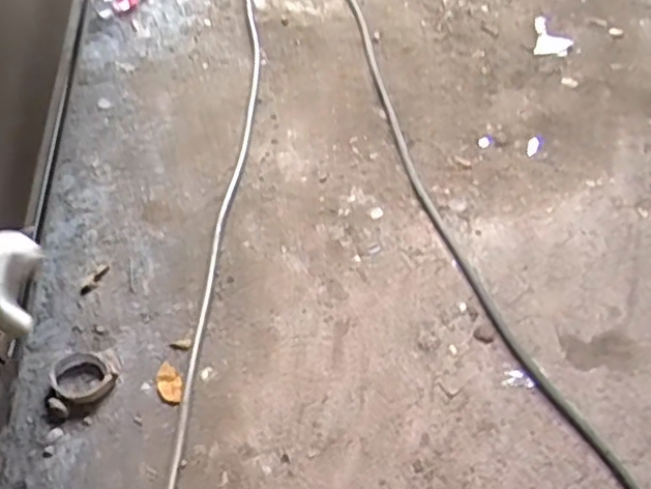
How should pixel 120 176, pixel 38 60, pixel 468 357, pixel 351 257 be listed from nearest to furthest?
pixel 38 60, pixel 468 357, pixel 351 257, pixel 120 176

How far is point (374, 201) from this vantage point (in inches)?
45.66

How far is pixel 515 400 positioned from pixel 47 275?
0.757 m

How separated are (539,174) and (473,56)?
0.368 m

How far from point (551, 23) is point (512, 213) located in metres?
0.573

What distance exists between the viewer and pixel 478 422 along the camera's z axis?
915 mm

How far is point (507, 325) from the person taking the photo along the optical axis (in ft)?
3.245

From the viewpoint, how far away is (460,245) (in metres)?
1.094

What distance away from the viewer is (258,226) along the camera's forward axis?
1.121 m

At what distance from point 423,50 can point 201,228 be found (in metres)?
0.673

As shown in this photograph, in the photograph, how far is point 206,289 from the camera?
1038mm

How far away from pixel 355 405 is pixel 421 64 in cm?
80.5

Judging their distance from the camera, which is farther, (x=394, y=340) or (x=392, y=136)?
(x=392, y=136)

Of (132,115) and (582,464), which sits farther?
(132,115)

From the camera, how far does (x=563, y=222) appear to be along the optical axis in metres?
1.104

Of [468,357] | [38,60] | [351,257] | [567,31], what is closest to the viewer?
[38,60]

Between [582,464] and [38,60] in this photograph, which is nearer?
[38,60]

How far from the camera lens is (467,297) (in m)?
1.023

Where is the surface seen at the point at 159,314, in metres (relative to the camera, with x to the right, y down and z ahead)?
(-0.259, 0.109, 1.024)

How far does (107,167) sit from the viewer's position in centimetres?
121.8

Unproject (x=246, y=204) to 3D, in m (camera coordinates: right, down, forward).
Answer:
(-0.138, -0.070, 1.151)

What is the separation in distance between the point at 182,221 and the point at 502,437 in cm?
61.8

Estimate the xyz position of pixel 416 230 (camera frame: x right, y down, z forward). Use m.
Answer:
(0.155, -0.024, 1.124)
